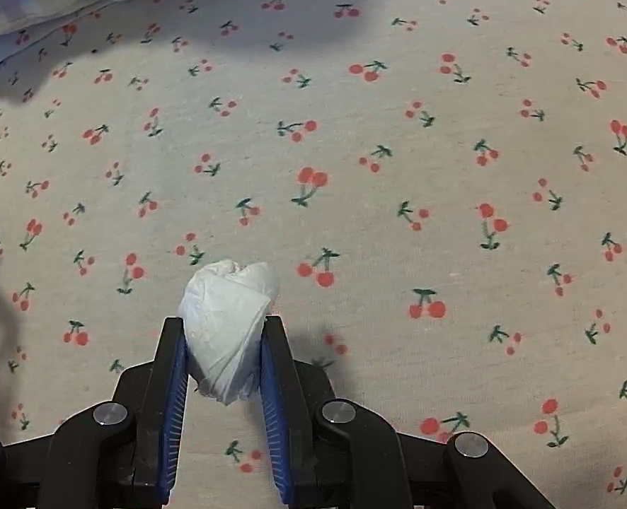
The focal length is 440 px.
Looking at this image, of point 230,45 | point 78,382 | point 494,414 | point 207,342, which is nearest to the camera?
point 207,342

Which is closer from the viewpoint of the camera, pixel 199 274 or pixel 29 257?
pixel 199 274

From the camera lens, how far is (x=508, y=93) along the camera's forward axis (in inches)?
6.95

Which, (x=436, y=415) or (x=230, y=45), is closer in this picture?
(x=436, y=415)

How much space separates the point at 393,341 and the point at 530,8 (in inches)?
7.46

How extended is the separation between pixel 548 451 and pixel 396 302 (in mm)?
83

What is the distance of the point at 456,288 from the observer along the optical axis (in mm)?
156

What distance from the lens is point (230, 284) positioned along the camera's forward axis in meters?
0.11

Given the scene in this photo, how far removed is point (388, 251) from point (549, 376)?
0.08m

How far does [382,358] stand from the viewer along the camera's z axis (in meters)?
0.15

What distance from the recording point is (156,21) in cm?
23.0

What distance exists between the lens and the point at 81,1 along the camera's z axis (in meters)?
0.22

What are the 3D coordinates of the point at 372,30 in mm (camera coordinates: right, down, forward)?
(34, -111, 200)

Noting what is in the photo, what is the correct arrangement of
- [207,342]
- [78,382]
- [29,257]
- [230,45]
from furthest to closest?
[230,45]
[29,257]
[78,382]
[207,342]

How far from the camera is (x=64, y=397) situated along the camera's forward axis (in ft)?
0.54

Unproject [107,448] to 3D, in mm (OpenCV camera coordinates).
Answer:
(-35, 36, 67)

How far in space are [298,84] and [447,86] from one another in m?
0.07

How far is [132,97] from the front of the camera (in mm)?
214

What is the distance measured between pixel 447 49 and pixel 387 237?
0.10 m

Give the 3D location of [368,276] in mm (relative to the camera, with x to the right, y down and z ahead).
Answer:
(21, 8, 163)

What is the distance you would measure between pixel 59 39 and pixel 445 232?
0.930 ft

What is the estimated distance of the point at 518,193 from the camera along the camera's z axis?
16.2 cm

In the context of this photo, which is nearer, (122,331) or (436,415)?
(436,415)
